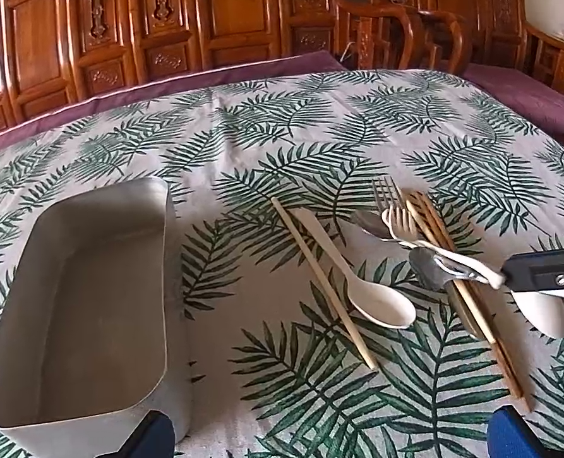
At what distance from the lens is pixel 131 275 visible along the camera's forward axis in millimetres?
292

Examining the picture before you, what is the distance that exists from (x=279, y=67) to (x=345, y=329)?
105.2 centimetres

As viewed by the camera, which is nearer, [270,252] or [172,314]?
[172,314]

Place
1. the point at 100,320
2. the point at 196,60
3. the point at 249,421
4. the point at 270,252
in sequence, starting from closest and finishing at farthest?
the point at 249,421 → the point at 100,320 → the point at 270,252 → the point at 196,60

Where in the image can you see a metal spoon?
[427, 270]

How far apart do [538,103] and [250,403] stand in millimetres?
1126

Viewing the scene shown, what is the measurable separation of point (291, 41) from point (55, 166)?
972 mm

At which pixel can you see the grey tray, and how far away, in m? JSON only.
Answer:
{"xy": [91, 429], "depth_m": 0.152}

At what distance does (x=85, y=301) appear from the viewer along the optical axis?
27.5cm

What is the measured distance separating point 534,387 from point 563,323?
2.29 inches

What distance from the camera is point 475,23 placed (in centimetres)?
124.6

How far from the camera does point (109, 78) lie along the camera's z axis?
1.164 metres

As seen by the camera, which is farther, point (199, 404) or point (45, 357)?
point (45, 357)

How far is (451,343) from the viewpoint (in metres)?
0.226

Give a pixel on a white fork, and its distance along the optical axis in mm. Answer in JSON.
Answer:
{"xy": [398, 221], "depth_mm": 317}

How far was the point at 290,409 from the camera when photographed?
0.201 m

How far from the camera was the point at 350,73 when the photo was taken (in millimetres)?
675

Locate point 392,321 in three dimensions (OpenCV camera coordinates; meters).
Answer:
(0.070, 0.058, 0.234)

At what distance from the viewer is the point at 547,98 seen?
986mm

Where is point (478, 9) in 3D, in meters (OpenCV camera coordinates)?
(0.719, -0.915, 1.224)
